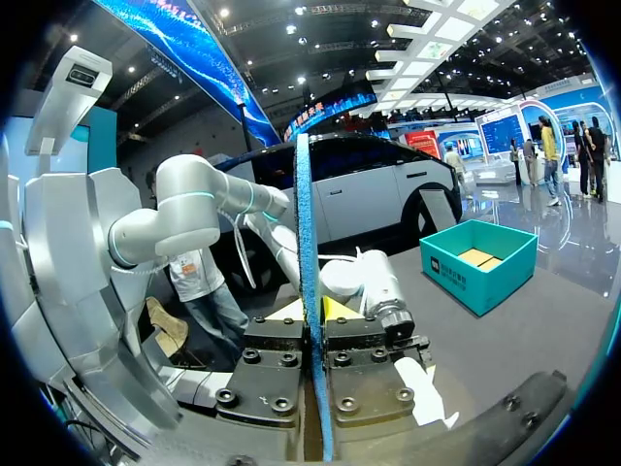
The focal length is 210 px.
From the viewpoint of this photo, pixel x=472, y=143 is 528.1cm away.
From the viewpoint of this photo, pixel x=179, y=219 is 31.4cm away.
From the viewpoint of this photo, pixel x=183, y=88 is 402.0cm away.
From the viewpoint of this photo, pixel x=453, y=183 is 264.3cm away.
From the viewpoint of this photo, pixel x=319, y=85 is 551.5cm away.
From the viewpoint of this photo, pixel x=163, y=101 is 404.0cm away.
